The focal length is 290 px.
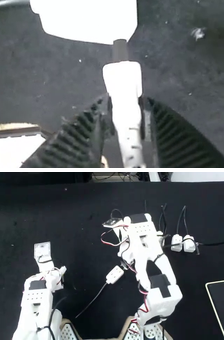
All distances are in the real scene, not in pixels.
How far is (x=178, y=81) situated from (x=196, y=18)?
0.152 ft

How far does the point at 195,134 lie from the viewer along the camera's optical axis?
0.104 metres

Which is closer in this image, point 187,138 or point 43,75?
point 187,138

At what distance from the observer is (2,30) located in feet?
0.626

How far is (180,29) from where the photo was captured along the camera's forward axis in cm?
15.7

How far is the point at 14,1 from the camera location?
6.80 inches

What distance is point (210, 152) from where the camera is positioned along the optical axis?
9.5 cm

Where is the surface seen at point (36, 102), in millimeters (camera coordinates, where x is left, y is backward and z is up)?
(57, -233, -14)

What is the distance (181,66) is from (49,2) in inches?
3.25

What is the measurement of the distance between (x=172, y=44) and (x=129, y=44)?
26 mm

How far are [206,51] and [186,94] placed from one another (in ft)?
0.122

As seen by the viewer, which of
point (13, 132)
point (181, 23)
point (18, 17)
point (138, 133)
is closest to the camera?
point (138, 133)

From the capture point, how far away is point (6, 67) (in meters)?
0.214

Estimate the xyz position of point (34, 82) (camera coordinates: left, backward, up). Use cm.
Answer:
(5.5, -21.8, 0.1)

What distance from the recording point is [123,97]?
0.415 ft

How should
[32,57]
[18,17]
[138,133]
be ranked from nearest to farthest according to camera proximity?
[138,133]
[18,17]
[32,57]

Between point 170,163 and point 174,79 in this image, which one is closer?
point 170,163

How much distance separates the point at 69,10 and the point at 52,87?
0.079m

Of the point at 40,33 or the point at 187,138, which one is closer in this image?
the point at 187,138

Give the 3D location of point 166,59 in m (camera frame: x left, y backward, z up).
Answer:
(-0.033, -0.173, 0.014)

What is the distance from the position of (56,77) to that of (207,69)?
0.338 ft

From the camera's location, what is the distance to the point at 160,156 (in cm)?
9.6

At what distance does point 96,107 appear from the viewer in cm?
12.8
